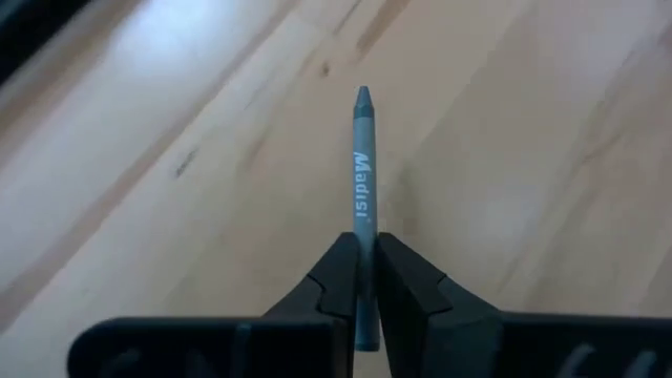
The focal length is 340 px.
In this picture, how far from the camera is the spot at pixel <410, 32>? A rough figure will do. 150 millimeters
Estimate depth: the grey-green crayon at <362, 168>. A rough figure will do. 108 millimeters
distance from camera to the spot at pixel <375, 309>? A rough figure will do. 95 millimeters
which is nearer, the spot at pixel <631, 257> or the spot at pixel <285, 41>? the spot at pixel <631, 257>
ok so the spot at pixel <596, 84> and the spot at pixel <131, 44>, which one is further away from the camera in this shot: the spot at pixel <131, 44>
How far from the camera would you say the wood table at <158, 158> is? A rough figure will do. 147 millimeters
